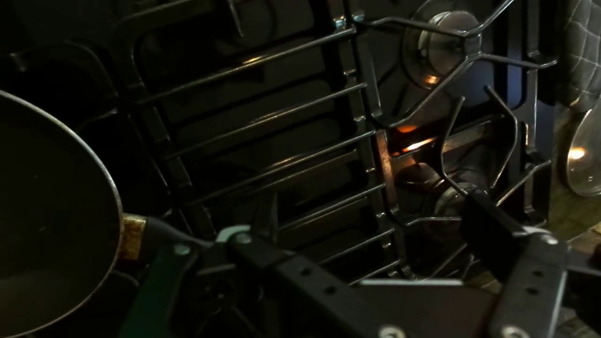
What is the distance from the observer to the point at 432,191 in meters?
0.446

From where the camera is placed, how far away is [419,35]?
0.373m

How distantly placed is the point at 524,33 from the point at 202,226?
0.423 m

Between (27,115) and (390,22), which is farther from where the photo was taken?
(390,22)

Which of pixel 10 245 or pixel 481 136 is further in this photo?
pixel 481 136

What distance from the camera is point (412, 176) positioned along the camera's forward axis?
16.94 inches

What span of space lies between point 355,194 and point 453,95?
170mm

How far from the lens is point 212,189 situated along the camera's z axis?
34.1 cm

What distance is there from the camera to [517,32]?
0.399 meters

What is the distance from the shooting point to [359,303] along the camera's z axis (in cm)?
7.7

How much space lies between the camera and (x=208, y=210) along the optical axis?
350mm

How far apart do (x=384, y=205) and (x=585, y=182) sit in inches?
15.66

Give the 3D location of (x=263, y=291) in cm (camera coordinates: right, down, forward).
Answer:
(-1.1, 3.4, 9.8)

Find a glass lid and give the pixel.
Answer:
[587, 150]

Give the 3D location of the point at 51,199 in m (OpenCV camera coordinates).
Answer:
(-0.201, 0.024, 0.276)

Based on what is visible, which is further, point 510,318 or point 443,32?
point 443,32

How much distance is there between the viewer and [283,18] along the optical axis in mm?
321

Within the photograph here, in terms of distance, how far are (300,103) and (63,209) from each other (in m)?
0.218
